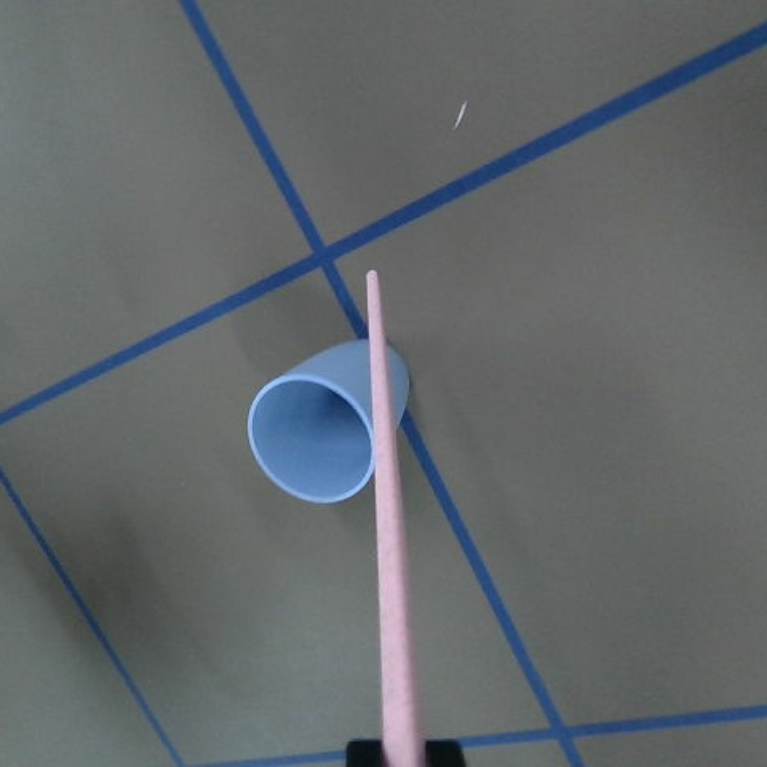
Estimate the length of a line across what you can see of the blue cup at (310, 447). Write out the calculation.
True size ≈ 8.2 cm
Edge pixels: (307, 360), (312, 500)
Size in pixels = sqrt((312 - 307)^2 + (500 - 360)^2) = 140 px
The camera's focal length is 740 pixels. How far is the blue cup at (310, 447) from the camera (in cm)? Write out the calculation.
Distance = focal length * true size / size in pixels = 740 * 8.2 / 140 = 43.3 cm
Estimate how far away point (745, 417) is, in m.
0.42
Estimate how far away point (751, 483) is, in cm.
43.4
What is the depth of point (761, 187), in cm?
38.0
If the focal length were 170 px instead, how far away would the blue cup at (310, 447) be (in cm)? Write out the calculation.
Distance = focal length * true size / size in pixels = 170 * 8.2 / 140 = 10.0 cm
